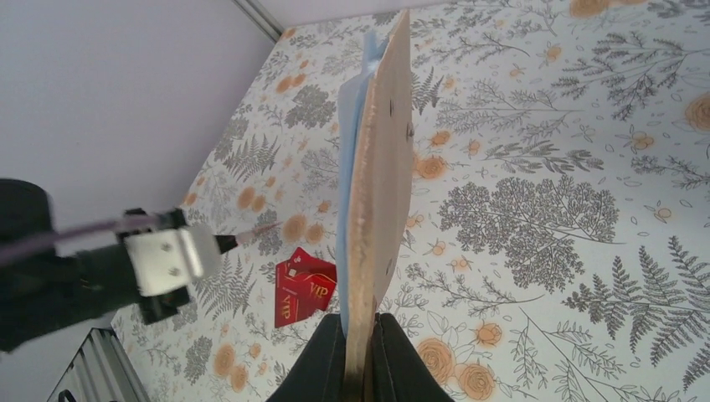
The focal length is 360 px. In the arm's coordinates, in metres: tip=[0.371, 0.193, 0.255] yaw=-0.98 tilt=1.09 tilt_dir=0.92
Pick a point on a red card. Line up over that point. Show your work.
Red card: pixel (304, 272)
Where the gripper would land: (537, 393)
Error right in the picture ≈ -0.239 m
Error up in the picture ≈ 0.141 m
Picture right, in the arm's axes = (cos(yaw), sin(yaw)) = (cos(-0.98), sin(-0.98)) = (0.557, -0.830)
Picture up, in the arm's axes = (-sin(yaw), cos(yaw)) = (0.830, 0.557)
Move = error right × picture right + error up × picture up = -0.239 × (0.557, -0.830) + 0.141 × (0.830, 0.557) = (-0.016, 0.277) m
New position = tip + move = (0.371, 0.193) + (-0.016, 0.277) = (0.355, 0.470) m
Distance to move = √((-0.016)² + 0.277²) = 0.277 m
Lined up before the move (within 0.02 m)? 0.277 ≥ 0.02, so no
